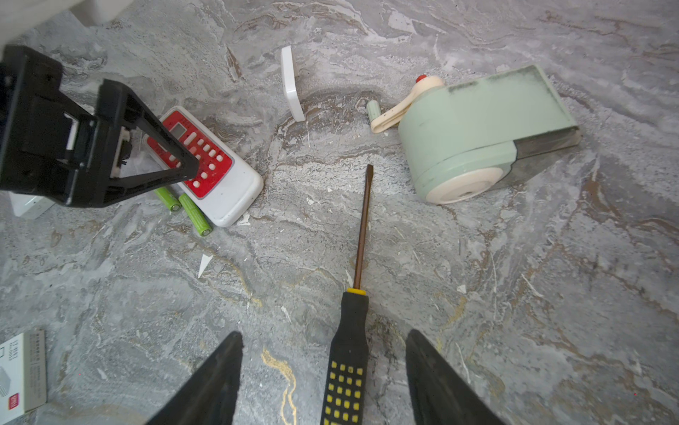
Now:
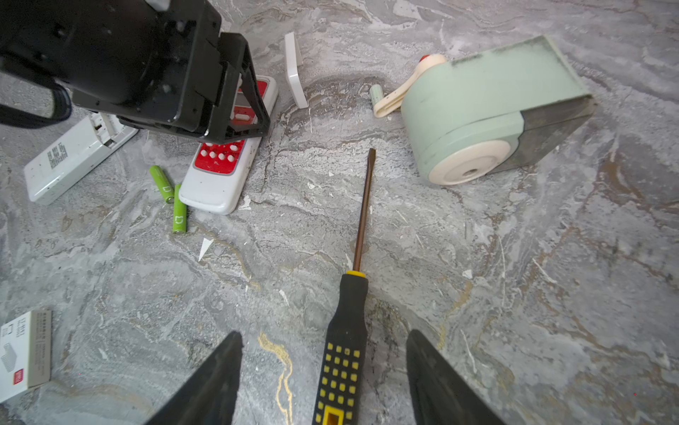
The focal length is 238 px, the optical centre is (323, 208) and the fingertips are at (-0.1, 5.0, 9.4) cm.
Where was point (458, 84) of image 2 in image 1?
[455, 111]
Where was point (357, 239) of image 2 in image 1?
[357, 255]
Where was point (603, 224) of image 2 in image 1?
[585, 240]
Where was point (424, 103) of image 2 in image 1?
[422, 127]
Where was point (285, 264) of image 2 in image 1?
[286, 281]
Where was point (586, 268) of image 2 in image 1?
[569, 283]
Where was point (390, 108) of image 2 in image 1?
[387, 124]
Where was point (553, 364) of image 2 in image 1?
[540, 373]
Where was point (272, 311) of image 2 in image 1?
[274, 328]
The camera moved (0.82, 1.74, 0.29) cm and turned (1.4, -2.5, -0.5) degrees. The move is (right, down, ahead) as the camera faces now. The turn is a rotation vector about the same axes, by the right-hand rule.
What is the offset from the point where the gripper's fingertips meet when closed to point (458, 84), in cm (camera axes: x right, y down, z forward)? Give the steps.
In image 1: (455, 111)
Lens distortion: small
With the camera's turn undone = (455, 111) rotated by (-1.4, 2.5, 0.5) degrees = (468, 117)
Disparity in y = 117 - 84 = 33 px
Pixels from centre = 117 - 208 = -91 px
Depth = (focal length · move down - pixels from centre · move ahead) / disparity = (238 · 1.74 - (-91) · 0.29) / 33 = (414.12 - (-26.39)) / 33 = 440.51 / 33 = 13.3 cm
Right of the camera ≈ 7.6 cm
Down from the camera ≈ -6.5 cm
Offset = (right, down, depth) - fingertips = (7.6, -6.5, 13.3) - (-0.1, 5.0, 9.4) = (7.7, -11.5, 3.9) cm
Would closing now pinch that exact spot? no
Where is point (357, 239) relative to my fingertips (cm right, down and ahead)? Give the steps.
In image 1: (357, 255)
Lens distortion: small
With the camera's turn undone = (357, 255) rotated by (-1.4, 2.5, 0.5) degrees = (367, 262)
Disparity in y = 262 - 239 = 23 px
Pixels from centre = 262 - 208 = 54 px
Depth = (focal length · move down - pixels from centre · move ahead) / disparity = (238 · 1.74 - 54 · 0.29) / 23 = (414.12 - 15.66) / 23 = 398.46 / 23 = 17.3 cm
Right of the camera ≈ 2.5 cm
Down from the camera ≈ 2.1 cm
Offset = (right, down, depth) - fingertips = (2.5, 2.1, 17.3) - (-0.1, 5.0, 9.4) = (2.6, -2.9, 7.9) cm
Would closing now pinch that exact spot? no
